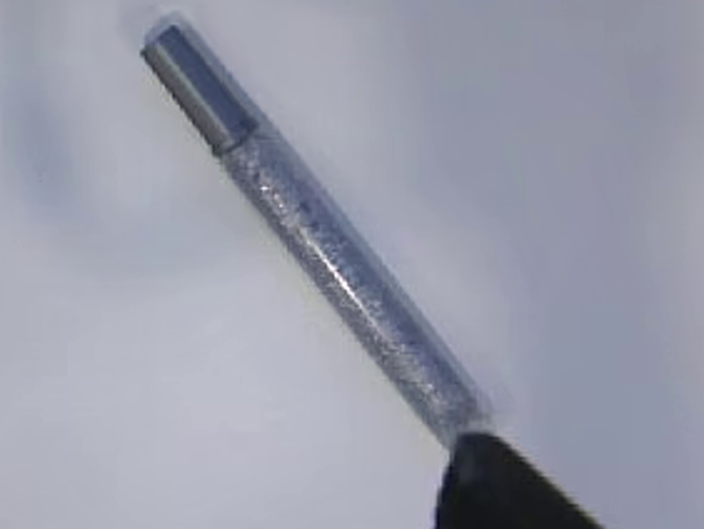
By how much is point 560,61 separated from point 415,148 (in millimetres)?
40

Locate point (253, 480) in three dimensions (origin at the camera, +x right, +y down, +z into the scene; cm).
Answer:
(-2.6, 5.7, 32.6)

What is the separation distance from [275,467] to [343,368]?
33 mm

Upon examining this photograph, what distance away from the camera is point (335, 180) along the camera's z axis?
310 millimetres

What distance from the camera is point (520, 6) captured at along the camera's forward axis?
30.4 centimetres

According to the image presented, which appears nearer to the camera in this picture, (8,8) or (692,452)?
(8,8)

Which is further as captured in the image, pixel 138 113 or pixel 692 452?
pixel 692 452

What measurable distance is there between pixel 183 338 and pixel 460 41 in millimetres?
103

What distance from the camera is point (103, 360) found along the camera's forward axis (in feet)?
1.039

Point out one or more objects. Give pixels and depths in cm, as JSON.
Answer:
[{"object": "silver glue pen", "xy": [318, 228], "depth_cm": 30.2}]

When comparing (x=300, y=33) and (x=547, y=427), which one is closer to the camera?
(x=300, y=33)

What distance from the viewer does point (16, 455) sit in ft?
1.052

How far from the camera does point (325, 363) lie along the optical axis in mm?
320

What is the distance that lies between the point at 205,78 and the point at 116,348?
0.248ft

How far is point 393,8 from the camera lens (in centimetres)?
30.2

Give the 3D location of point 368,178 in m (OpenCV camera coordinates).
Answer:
(0.004, -0.022, 0.311)

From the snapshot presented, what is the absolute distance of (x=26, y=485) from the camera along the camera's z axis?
0.322 m

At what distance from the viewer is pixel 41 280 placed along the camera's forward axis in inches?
12.25
